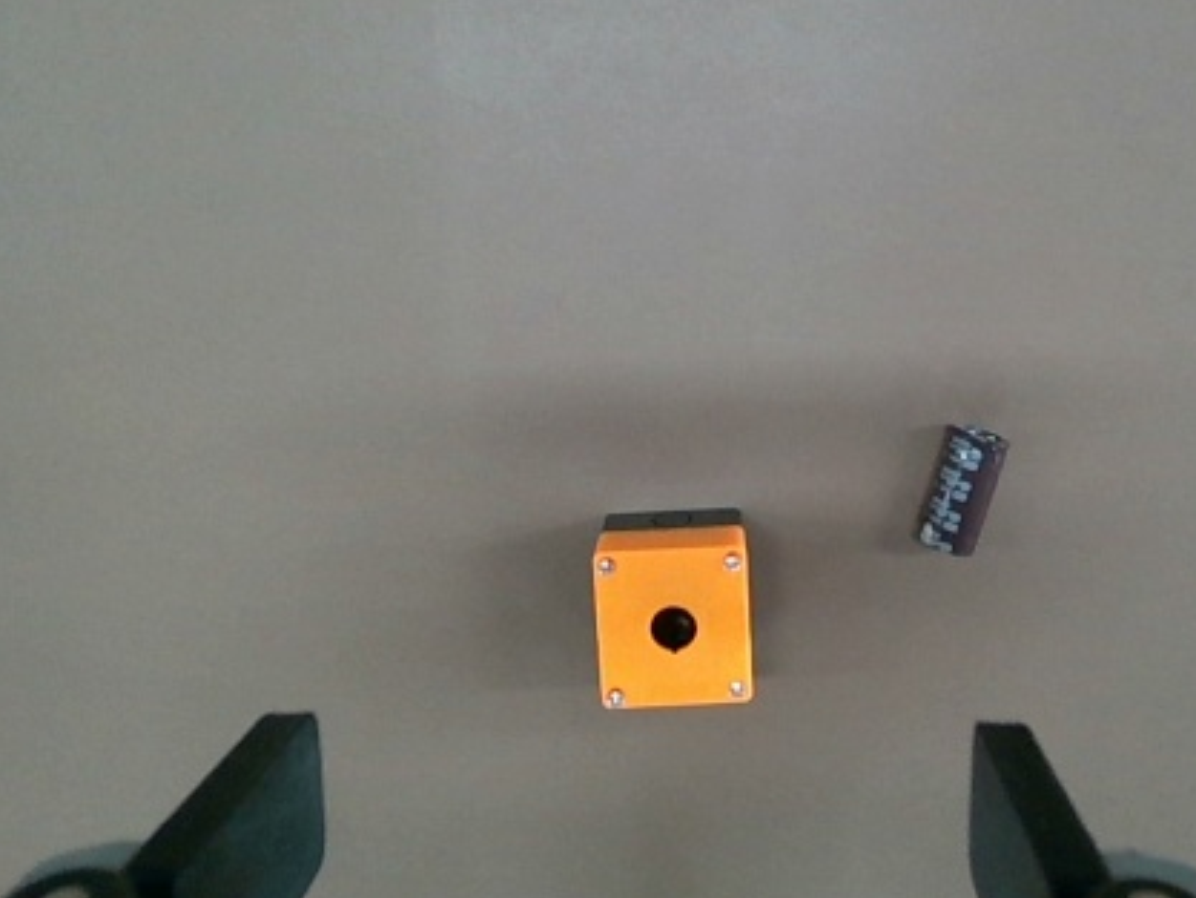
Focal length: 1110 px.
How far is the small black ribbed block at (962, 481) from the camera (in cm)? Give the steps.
Physical size ≈ 6.5 cm
Edge pixels: (942, 553), (978, 429)
Apparent size = √((978 − 942)² + (553 − 429)²) = 129 px
Depth = focal length × physical size / apparent size = 1110 × 6.5 / 129 = 55.9 cm
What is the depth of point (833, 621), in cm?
58.7
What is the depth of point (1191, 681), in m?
0.597
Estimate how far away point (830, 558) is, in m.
0.582
